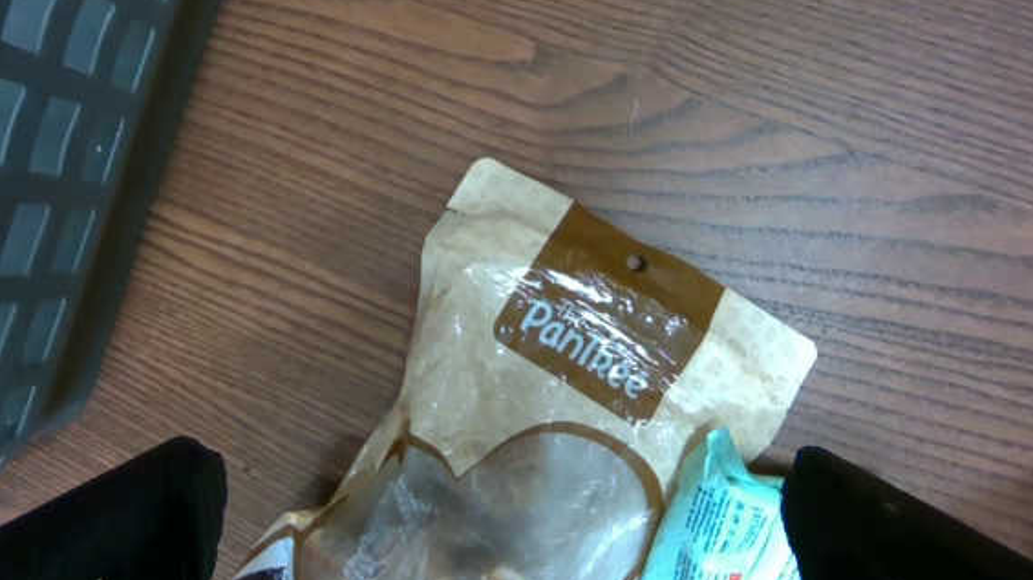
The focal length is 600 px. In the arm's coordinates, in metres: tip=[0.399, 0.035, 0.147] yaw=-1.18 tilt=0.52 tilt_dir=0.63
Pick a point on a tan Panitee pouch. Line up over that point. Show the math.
Tan Panitee pouch: pixel (591, 354)
Going straight down, the gripper lands at: (540, 368)
Error right in the picture ≈ 0.019 m
Error up in the picture ≈ 0.005 m
Picture right, in the arm's axes = (cos(yaw), sin(yaw)) = (cos(-1.18), sin(-1.18)) = (0.381, -0.925)
Picture up, in the arm's axes = (-sin(yaw), cos(yaw)) = (0.925, 0.381)
Move = error right × picture right + error up × picture up = 0.019 × (0.381, -0.925) + 0.005 × (0.925, 0.381) = (0.012, -0.016) m
Goal = tip + move = (0.399, 0.035) + (0.012, -0.016) = (0.411, 0.019) m
Distance to move = √(0.012² + (-0.016)²) = 0.02000 m
Lined up before moving (within 0.02 m)? 0.02000 ≥ 0.02, so no
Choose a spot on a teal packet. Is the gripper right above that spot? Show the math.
Teal packet: pixel (721, 547)
Going straight down, the gripper lands at: (540, 368)
Error right in the picture ≈ 0.064 m
Error up in the picture ≈ -0.060 m
Picture right, in the arm's axes = (cos(yaw), sin(yaw)) = (cos(-1.18), sin(-1.18)) = (0.381, -0.925)
Picture up, in the arm's axes = (-sin(yaw), cos(yaw)) = (0.925, 0.381)
Move = error right × picture right + error up × picture up = 0.064 × (0.381, -0.925) + (-0.060) × (0.925, 0.381) = (-0.031, -0.082) m
Goal = tip + move = (0.399, 0.035) + (-0.031, -0.082) = (0.368, -0.047) m
Distance to move = √((-0.031)² + (-0.082)²) = 0.088 m
Lined up (within 0.02 m)? 0.088 ≥ 0.02, so no
